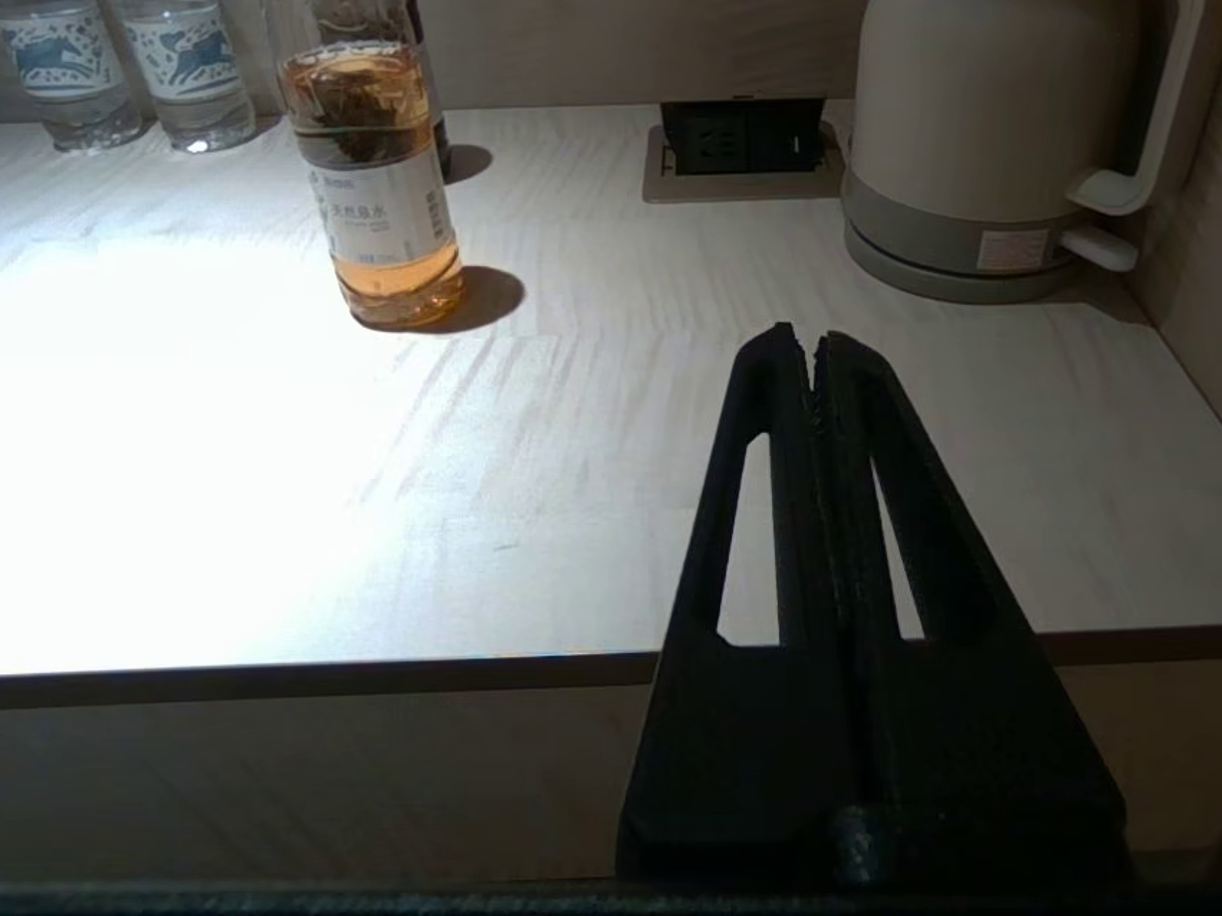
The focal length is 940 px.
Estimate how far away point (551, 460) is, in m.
0.405
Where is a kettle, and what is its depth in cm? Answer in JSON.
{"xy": [986, 187], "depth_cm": 45.8}
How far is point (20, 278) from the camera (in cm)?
53.2
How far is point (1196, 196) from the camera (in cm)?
42.8
